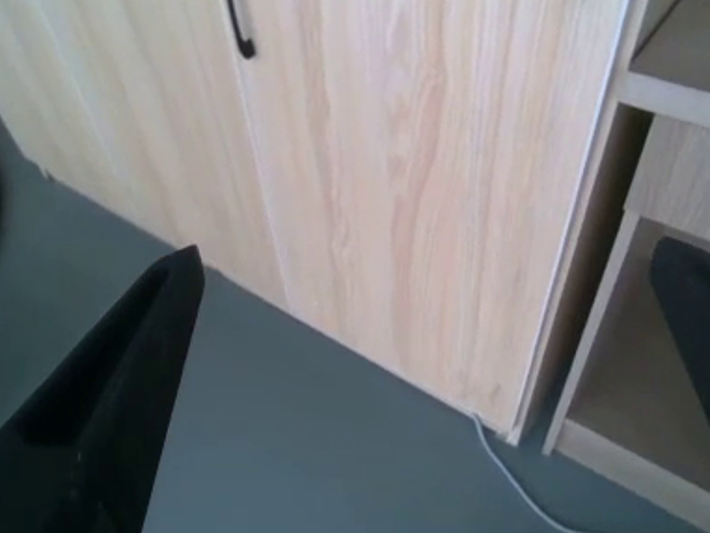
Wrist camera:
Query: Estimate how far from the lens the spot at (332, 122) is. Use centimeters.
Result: approximately 69.5 centimeters
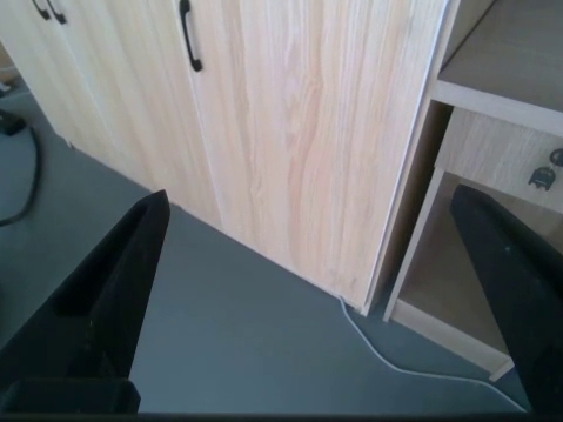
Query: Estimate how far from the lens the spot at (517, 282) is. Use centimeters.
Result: approximately 9.7 centimeters
